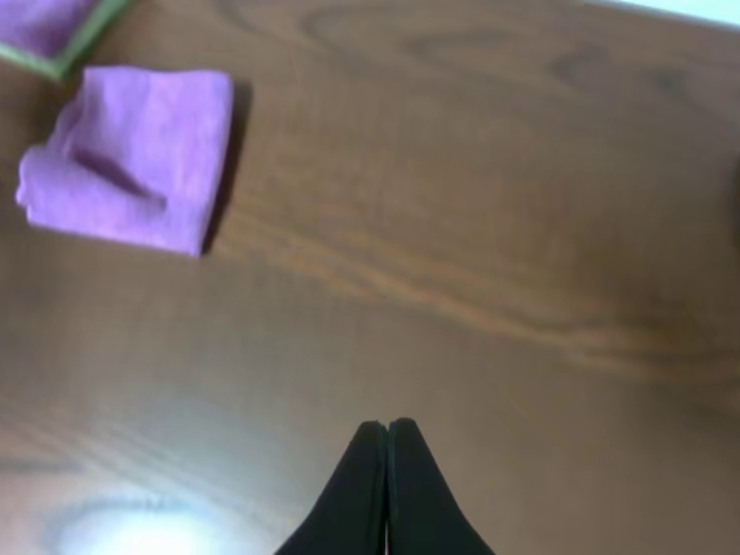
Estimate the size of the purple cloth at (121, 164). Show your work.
Actual size ≈ 14.9 cm
Edges: (108, 240), (139, 70)
Apparent size = √((139 − 108)² + (240 − 70)²) = 173 px
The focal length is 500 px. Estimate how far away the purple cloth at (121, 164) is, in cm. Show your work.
Distance = focal length × actual size ÷ apparent size = 500 × 14.9 ÷ 173 = 43.1 cm
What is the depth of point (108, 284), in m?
0.400
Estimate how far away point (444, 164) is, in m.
0.427
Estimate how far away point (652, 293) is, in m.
0.383
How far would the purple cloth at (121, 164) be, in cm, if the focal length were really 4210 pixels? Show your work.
Distance = focal length × actual size ÷ apparent size = 4210 × 14.9 ÷ 173 = 362.6 cm
